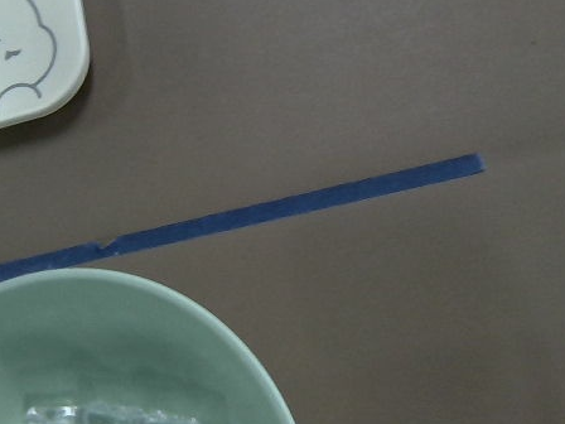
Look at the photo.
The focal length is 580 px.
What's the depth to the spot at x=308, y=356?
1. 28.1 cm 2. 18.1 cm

1.

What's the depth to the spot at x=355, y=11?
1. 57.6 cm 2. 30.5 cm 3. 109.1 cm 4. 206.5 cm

2.

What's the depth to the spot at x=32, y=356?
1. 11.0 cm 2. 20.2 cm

2.

